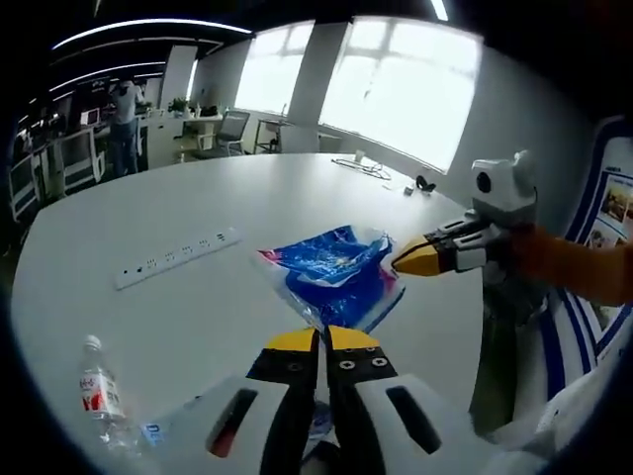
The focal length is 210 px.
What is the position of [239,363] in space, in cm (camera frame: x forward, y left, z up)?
(22.0, 10.8, -16.7)

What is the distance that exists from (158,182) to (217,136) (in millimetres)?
2075

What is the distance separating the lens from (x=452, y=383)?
0.240m

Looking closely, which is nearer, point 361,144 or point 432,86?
point 432,86

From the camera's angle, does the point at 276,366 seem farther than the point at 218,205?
No

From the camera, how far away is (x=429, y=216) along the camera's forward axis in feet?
2.987

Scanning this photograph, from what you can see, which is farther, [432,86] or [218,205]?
[432,86]

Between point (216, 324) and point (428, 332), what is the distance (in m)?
0.376

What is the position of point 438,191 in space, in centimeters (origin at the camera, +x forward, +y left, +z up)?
(188.1, -120.1, 46.1)

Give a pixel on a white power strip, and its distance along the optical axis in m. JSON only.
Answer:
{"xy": [179, 257], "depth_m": 0.332}

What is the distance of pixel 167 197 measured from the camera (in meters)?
0.485

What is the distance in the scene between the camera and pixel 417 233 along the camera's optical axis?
0.704 m

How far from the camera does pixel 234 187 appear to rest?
63.4 centimetres

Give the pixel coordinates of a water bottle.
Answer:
(100, 391)

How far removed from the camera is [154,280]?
27.0 centimetres

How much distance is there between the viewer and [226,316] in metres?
0.274

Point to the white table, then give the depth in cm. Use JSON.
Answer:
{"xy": [199, 197], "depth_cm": 52.8}

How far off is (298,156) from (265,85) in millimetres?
2842

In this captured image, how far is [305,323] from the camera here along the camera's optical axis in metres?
0.307

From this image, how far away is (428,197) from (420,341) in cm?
116.5
